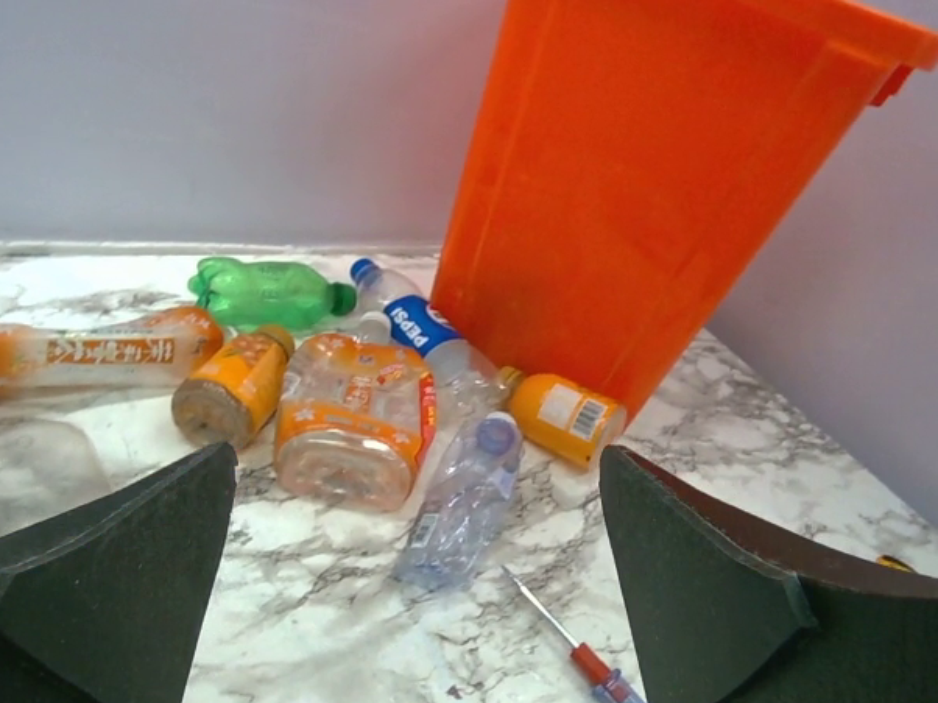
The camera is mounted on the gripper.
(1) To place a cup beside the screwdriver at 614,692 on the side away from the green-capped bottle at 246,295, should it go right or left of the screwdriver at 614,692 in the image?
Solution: right
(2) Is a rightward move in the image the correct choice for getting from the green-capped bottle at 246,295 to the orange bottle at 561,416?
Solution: yes
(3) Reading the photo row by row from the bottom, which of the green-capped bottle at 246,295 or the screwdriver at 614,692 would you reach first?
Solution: the screwdriver
